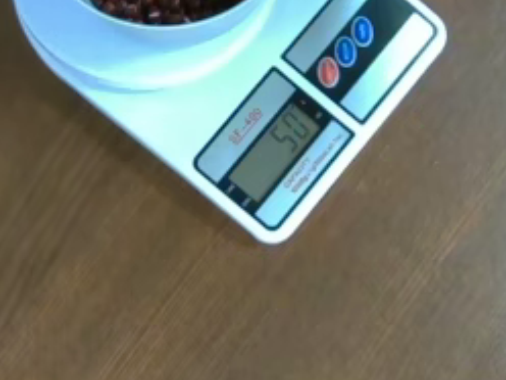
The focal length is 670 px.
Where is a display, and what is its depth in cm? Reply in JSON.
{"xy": [280, 146], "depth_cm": 34.3}
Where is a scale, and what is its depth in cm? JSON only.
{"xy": [258, 109], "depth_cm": 34.3}
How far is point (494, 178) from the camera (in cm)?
35.5
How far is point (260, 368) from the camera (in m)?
0.344
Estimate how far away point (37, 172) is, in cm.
36.4
